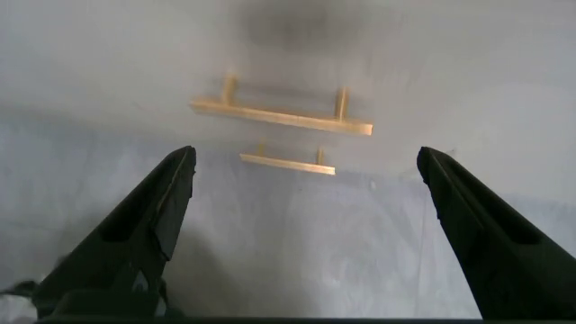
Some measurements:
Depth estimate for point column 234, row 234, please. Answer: Approximately 24.9 in.
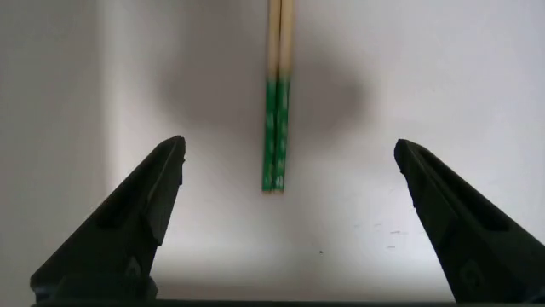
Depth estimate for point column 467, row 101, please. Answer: Approximately 6.9 in.
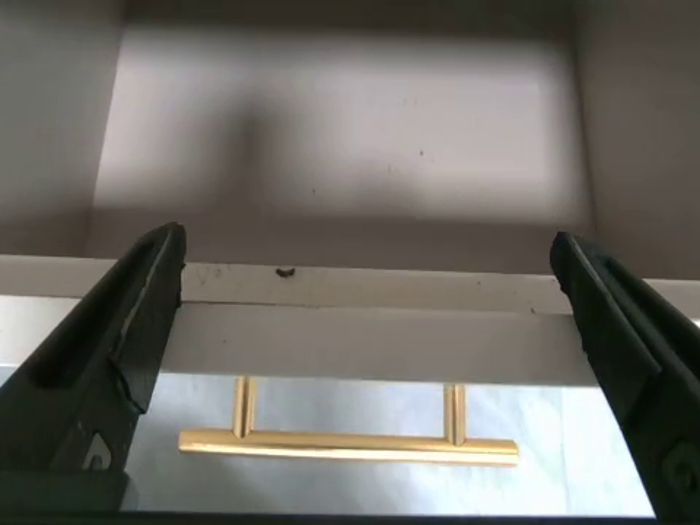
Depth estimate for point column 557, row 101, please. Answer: Approximately 12.4 in.
